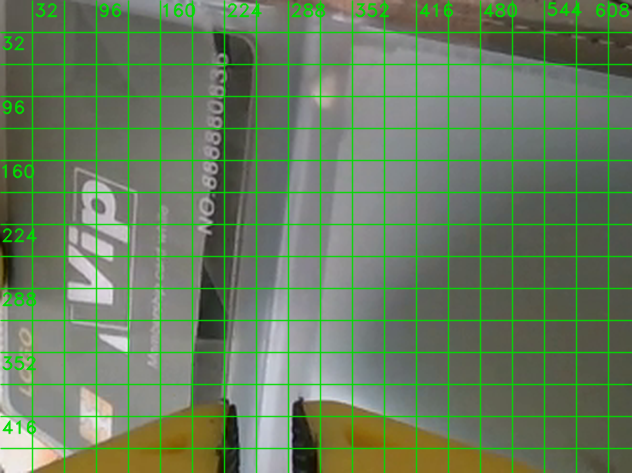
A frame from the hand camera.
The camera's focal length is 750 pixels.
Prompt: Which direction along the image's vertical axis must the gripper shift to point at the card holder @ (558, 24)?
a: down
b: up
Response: b

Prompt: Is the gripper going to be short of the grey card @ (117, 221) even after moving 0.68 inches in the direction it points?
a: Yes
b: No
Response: a

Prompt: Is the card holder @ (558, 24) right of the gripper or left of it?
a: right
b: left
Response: a

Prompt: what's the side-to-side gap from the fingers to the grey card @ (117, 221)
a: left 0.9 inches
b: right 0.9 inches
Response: a

